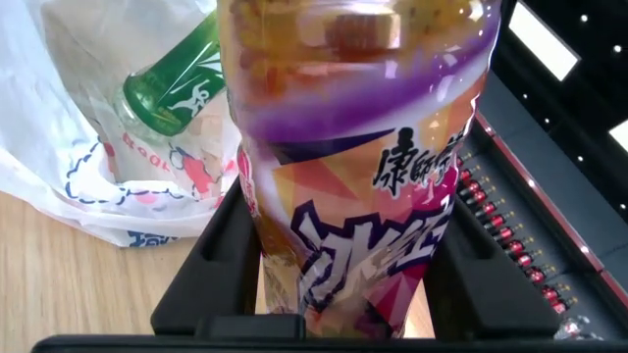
Q1. What's the range from the camera to the bag at <88, 156> (cm)?
A1. 19.9

Q2. What is the distance between the camera and the green bottle at <173, 88> (cm)?
A2. 29.1

Q3. depth from camera for the surface at <136, 78>
Answer in cm.
A3. 29.8

Q4. Give me the direct distance from the green bottle at <173, 88> to the purple-labelled tea bottle at <354, 168>. Answer in cm.
A4. 27.2

Q5. Is the surface at <183, 32> further back in the scene than the surface at <359, 155>? (yes/no)
A5. yes

Q6. Can you tell how far the purple-labelled tea bottle at <354, 168> is from the camera (cm)?
A6. 6.9

Q7. the surface at <446, 268> further than 4 centimetres from cam
(yes/no)
A7. yes

